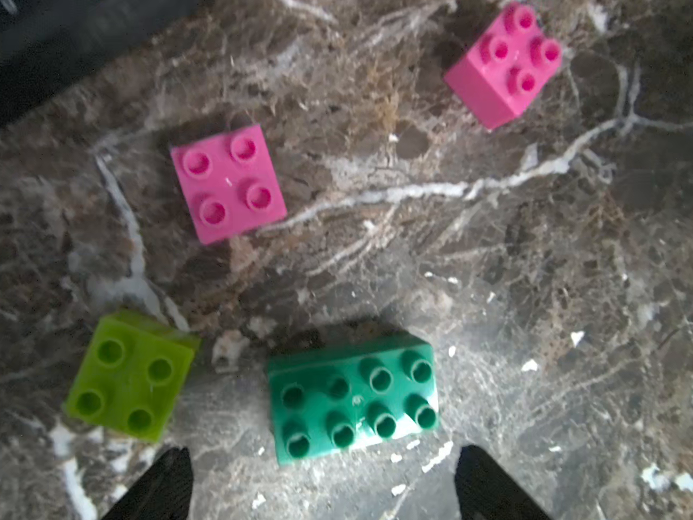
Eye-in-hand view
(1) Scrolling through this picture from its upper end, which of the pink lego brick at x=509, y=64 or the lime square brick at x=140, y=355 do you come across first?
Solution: the pink lego brick
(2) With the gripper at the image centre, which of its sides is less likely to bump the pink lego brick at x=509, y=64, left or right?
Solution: left
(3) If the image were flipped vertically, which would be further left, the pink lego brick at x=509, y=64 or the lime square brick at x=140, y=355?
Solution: the lime square brick
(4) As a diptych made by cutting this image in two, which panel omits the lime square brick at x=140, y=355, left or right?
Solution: right
